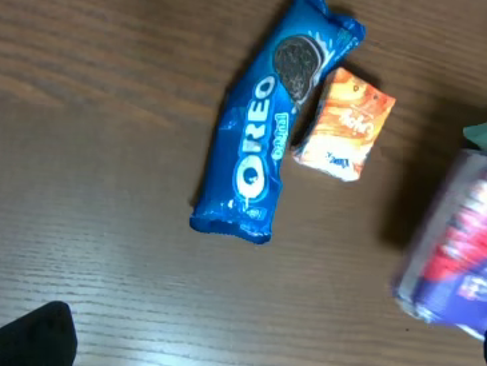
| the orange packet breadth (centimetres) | 5.0 |
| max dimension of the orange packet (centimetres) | 7.1 |
